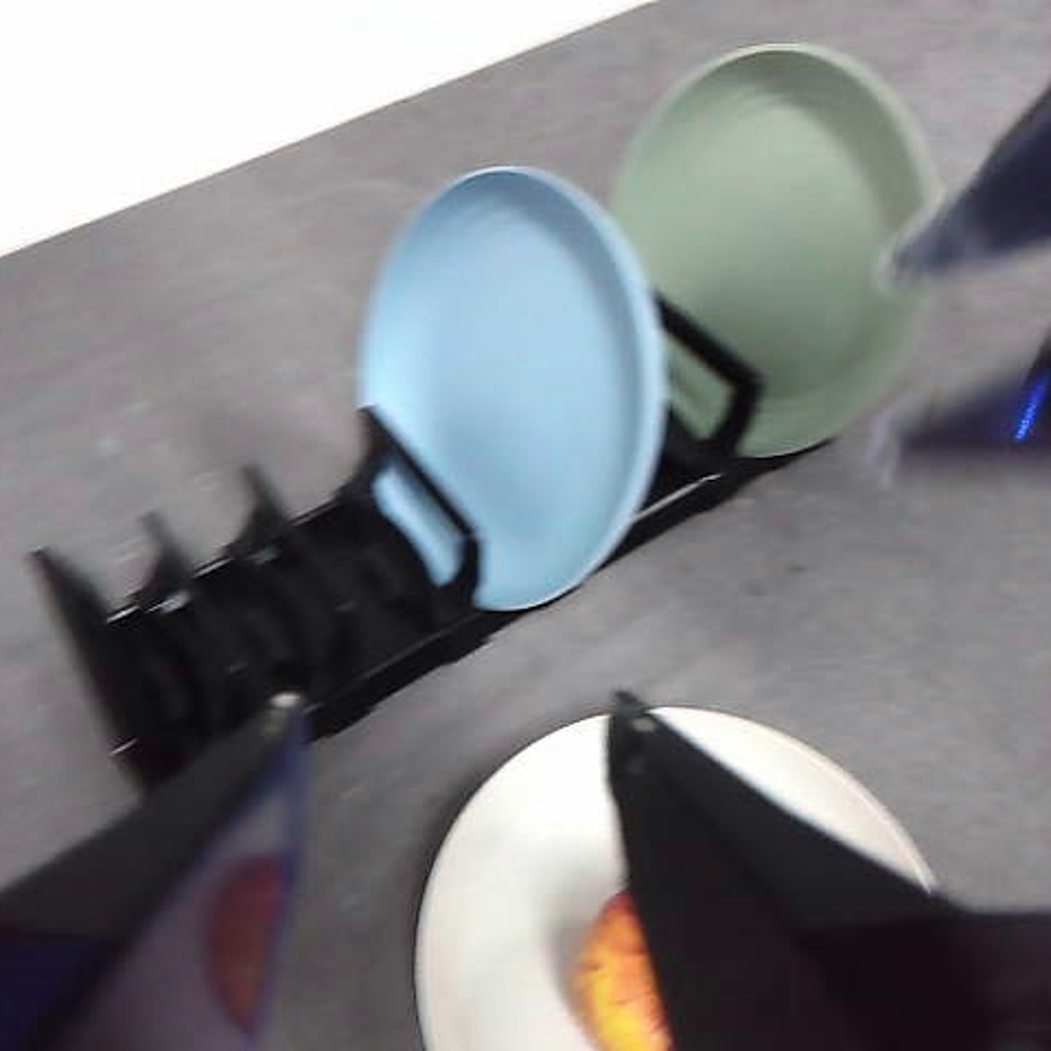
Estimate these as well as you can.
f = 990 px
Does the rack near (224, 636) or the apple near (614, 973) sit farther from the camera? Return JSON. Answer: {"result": "rack"}
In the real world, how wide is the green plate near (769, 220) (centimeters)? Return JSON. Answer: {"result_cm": 15.4}
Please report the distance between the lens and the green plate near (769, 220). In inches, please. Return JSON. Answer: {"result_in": 20.5}
